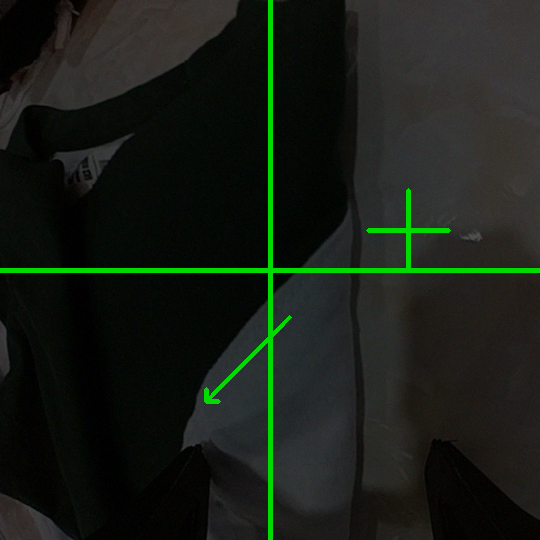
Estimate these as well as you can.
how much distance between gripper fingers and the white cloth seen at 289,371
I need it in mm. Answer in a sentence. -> I'd put it at 29 millimeters.
